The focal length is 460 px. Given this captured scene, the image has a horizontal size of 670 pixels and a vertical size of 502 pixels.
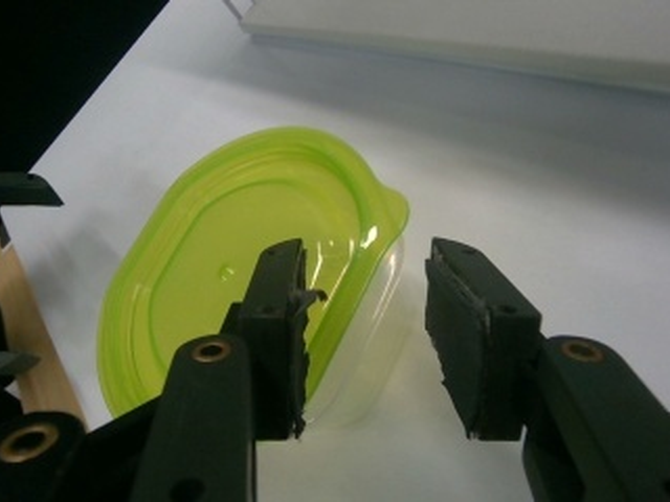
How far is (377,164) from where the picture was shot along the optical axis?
0.211m

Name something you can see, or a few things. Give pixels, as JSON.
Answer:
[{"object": "green container", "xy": [241, 283]}]

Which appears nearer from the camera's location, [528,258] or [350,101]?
[528,258]

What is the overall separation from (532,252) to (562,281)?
1.4cm

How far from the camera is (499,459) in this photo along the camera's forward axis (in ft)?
0.438

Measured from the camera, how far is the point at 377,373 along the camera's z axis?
0.544 ft

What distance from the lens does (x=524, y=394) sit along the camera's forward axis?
74mm

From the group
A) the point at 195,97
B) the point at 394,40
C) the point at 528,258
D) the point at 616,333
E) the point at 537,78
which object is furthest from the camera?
the point at 195,97

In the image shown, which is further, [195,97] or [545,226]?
[195,97]

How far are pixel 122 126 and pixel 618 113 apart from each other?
35.7cm

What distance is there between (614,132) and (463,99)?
0.210 ft

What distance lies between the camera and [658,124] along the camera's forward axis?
15.3 centimetres

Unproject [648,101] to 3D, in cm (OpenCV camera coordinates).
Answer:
(10.8, -5.2, 15.8)

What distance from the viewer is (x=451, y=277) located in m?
0.090

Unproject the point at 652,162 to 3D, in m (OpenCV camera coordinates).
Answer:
(0.103, -0.029, 0.149)

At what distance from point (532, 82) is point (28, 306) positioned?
34.8 cm

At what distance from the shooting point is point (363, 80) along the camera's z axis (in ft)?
0.796

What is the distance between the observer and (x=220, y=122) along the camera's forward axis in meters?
0.300
